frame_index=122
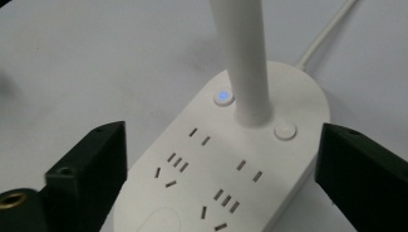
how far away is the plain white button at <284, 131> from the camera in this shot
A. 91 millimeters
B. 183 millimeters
B

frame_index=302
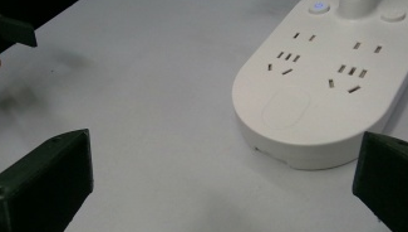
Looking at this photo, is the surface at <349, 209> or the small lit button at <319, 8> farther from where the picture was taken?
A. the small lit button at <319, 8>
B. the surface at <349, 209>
A

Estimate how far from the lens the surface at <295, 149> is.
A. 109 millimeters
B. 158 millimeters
B

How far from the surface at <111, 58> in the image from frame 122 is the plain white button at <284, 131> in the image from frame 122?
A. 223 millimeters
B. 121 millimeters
A

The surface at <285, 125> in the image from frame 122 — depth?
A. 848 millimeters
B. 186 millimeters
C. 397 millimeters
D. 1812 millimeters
B

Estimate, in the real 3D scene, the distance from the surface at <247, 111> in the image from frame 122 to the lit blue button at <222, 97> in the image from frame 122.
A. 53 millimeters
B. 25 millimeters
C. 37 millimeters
C

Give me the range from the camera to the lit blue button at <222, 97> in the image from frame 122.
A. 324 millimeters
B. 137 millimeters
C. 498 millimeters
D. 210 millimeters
D

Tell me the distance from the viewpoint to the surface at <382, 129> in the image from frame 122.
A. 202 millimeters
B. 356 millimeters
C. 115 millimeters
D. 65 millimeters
A

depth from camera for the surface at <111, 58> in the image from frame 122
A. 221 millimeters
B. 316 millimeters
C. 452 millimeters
B

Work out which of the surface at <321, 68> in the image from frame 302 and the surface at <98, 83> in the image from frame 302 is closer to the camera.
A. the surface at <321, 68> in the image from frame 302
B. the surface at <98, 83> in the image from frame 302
A

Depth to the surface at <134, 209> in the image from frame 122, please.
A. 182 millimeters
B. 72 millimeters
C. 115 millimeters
A

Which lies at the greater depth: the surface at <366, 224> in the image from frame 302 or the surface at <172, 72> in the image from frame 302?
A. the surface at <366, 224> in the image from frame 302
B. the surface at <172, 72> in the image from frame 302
B

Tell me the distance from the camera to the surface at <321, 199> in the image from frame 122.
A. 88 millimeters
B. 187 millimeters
B

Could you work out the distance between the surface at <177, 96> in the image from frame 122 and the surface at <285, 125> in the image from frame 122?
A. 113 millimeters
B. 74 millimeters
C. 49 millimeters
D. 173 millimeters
A

